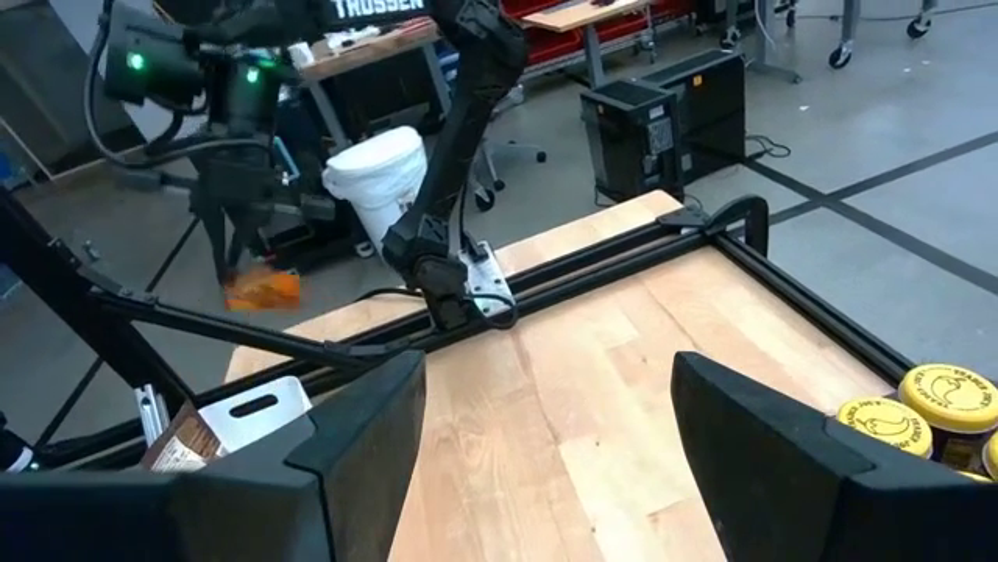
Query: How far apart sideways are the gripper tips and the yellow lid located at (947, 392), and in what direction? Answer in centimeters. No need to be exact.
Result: Close to 27 cm to the right.
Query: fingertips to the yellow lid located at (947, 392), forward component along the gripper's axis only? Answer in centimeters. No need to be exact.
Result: I'd say 18 cm.
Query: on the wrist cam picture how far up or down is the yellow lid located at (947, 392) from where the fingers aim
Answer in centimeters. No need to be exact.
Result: 12 cm down.
